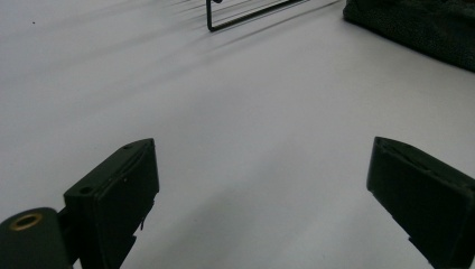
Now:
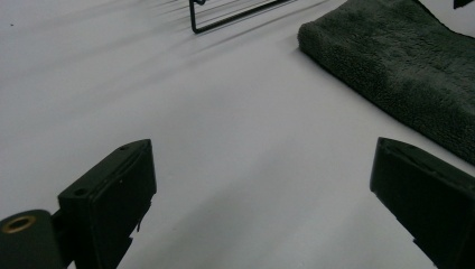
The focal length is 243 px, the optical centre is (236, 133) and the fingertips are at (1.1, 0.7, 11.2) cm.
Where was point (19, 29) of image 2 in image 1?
[35, 28]
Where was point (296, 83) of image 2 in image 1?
[311, 81]
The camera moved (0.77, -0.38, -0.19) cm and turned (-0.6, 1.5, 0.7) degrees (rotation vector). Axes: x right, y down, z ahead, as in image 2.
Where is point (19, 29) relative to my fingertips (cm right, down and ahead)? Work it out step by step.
In image 1: (35, 28)
Lens distortion: small
Corrected for the turn = (35, 28) rotated by (0.6, -1.5, -0.7) degrees = (22, 25)
Shift in y = 25 - 29 = -4 px, too small to triangulate
Depth by eye: about 22.5 cm
Right of the camera = (x - centre x) * depth / focal length = (19 - 236) * 22.5 / 243 = -20.1 cm
Down from the camera = (y - centre y) * depth / focal length = (29 - 133) * 22.5 / 243 = -9.6 cm
From the fingertips = (right, down, depth) - fingertips = (-20.1, -9.6, 22.5) - (1.1, 0.7, 11.2) = (-21.2, -10.3, 11.3) cm
Between the fingers? no
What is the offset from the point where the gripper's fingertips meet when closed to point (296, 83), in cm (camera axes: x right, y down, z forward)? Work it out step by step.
In image 1: (311, 81)
Lens distortion: small
Corrected for the turn = (311, 81) rotated by (0.6, -1.5, -0.7) degrees = (304, 78)
Shift in x = 304 - 296 = 8 px, too small to triangulate
Depth by eye: about 21.1 cm
Right of the camera = (x - centre x) * depth / focal length = (296 - 236) * 21.1 / 243 = 5.2 cm
Down from the camera = (y - centre y) * depth / focal length = (83 - 133) * 21.1 / 243 = -4.3 cm
From the fingertips = (right, down, depth) - fingertips = (5.2, -4.3, 21.1) - (1.1, 0.7, 11.2) = (4.1, -5.0, 9.9) cm
Between the fingers? no
